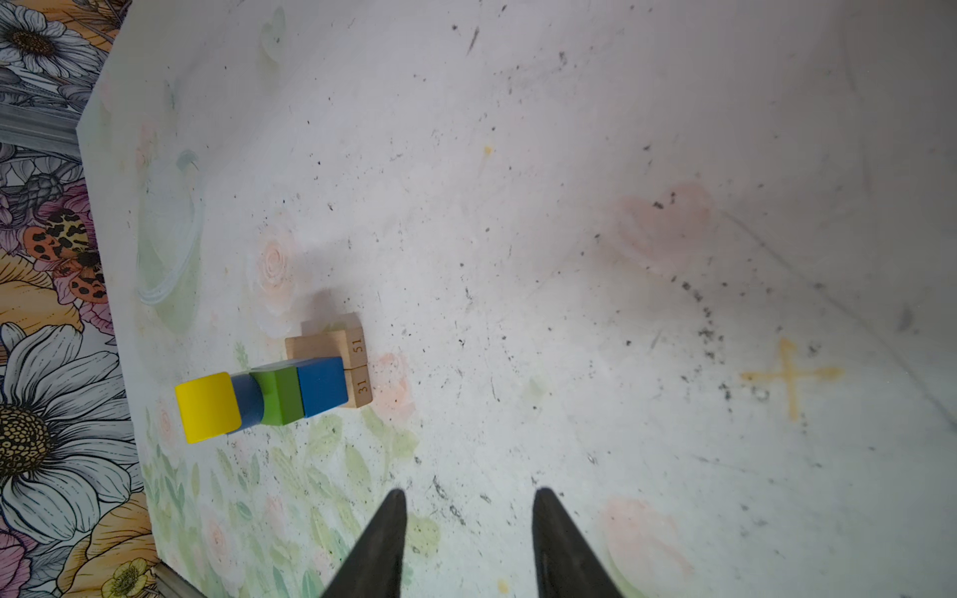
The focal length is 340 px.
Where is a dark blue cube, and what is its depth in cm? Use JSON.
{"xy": [323, 385], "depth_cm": 21.2}
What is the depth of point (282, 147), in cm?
25.8
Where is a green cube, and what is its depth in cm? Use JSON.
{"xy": [279, 394], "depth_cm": 19.1}
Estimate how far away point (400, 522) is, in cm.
8.4
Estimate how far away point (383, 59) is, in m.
0.197
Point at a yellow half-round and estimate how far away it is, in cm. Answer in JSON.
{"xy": [207, 406], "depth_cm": 17.4}
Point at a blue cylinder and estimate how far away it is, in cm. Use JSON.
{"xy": [248, 399], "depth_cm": 19.1}
